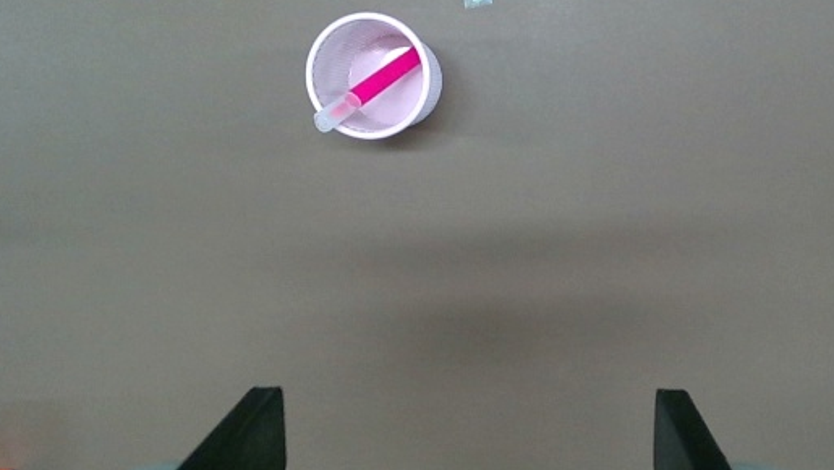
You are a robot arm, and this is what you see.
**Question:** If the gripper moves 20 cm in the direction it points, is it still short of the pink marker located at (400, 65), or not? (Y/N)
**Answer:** Y

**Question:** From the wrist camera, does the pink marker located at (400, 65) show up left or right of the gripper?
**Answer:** Should be left.

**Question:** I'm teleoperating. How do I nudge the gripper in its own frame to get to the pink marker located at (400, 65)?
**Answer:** The gripper should go 7.8 cm left, 11.2 cm up and 34.1 cm forward.

